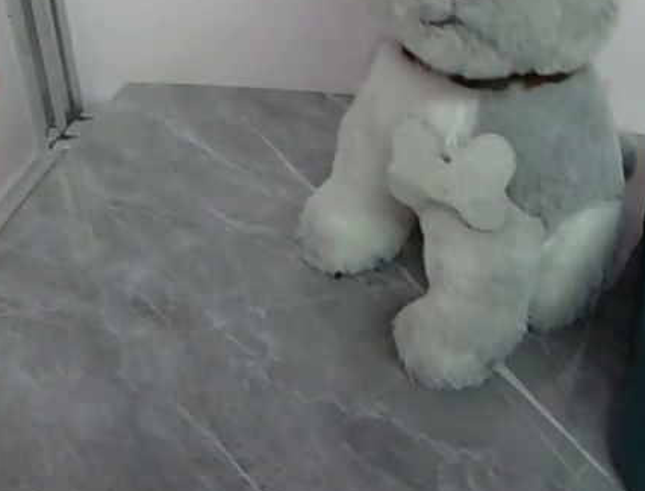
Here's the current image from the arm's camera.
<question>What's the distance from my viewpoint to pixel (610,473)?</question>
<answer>I'd estimate 22.4 cm.</answer>
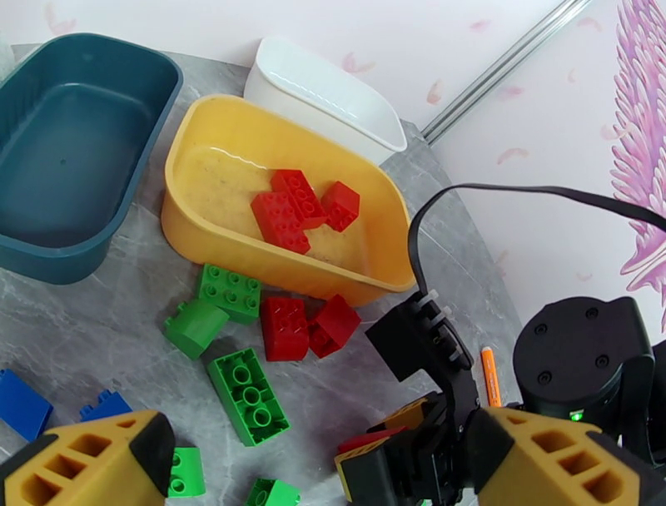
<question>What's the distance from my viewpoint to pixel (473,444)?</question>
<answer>I'd estimate 8.7 cm.</answer>
